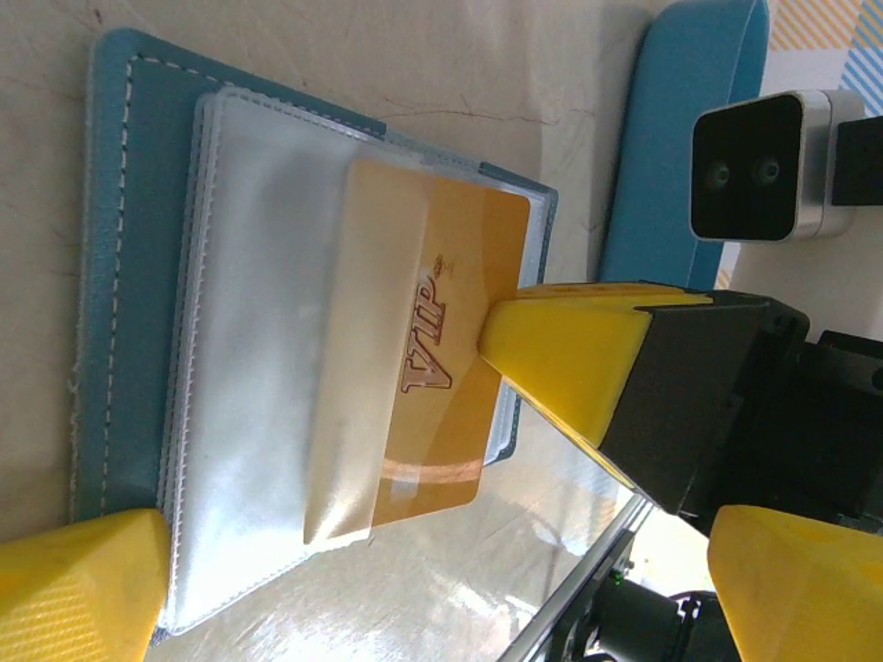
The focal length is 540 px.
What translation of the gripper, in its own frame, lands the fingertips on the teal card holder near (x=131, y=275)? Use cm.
Shift 4.5 centimetres left, 4.6 centimetres up and 0.6 centimetres forward.
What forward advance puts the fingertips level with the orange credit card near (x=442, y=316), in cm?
Looks like 5.1 centimetres.
